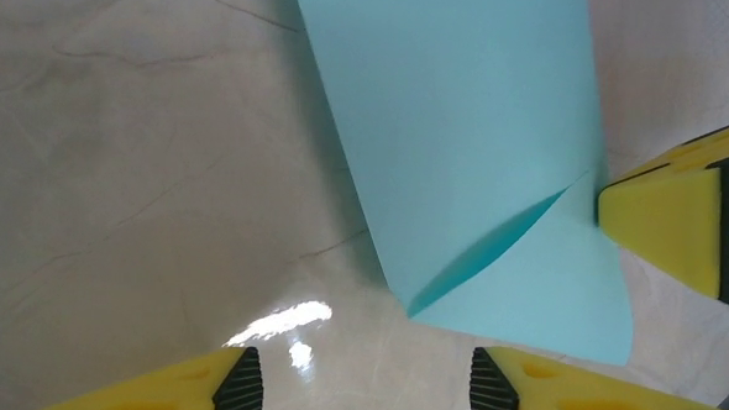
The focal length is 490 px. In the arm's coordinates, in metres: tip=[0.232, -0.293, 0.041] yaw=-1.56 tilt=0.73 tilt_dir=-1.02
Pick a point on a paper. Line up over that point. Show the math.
Paper: pixel (444, 4)
Spot straight below the gripper: (301, 332)
Error right in the image ~ 0.039 m
Error up in the image ~ 0.077 m
Image right, in the arm's axes = (cos(yaw), sin(yaw)) = (cos(-1.56), sin(-1.56)) = (0.011, -1.000)
Image up, in the arm's axes = (-sin(yaw), cos(yaw)) = (1.000, 0.011)
Move = error right * image right + error up * image up = 0.039 * (0.011, -1.000) + 0.077 * (1.000, 0.011) = (0.077, -0.038) m
Target = tip + move = (0.232, -0.293) + (0.077, -0.038) = (0.309, -0.331) m
Length of the move = sqrt(0.077**2 + (-0.038)**2) = 0.086 m
Already lined up (within 0.02 m)? 0.086 >= 0.02, so no
